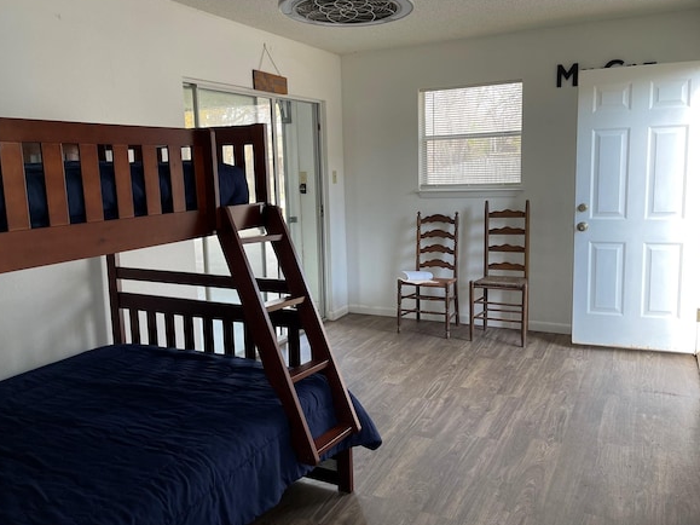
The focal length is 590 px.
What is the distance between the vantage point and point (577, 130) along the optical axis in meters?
4.13

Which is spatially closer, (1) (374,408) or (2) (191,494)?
(2) (191,494)

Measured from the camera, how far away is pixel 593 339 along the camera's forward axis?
4.26m

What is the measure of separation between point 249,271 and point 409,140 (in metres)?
3.16

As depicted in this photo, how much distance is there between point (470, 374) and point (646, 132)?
78.6 inches

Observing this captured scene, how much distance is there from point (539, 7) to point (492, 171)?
1.33 metres

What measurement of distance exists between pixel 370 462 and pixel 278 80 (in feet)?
9.32

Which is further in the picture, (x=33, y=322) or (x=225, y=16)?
(x=225, y=16)

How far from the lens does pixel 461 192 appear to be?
4820 mm

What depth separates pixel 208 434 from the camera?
1970 mm

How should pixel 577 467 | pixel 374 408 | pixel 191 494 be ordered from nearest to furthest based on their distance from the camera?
pixel 191 494, pixel 577 467, pixel 374 408

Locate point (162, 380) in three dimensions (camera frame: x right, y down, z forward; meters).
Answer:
(-0.78, 0.49, 2.47)

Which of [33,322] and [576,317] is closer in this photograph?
[33,322]

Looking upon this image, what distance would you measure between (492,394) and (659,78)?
234 centimetres

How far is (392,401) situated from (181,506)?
6.07ft

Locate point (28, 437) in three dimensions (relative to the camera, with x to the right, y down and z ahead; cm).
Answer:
(-109, 59, 200)

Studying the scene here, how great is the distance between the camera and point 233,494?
74.8 inches

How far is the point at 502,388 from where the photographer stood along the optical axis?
3.54 metres

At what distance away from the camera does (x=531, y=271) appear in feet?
15.3

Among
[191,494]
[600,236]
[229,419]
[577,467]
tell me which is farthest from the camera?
[600,236]

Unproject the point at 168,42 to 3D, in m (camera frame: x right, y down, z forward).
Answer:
(-1.06, -1.28, 3.41)

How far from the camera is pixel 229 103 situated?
3.96 m

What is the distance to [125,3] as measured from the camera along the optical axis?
3.13m
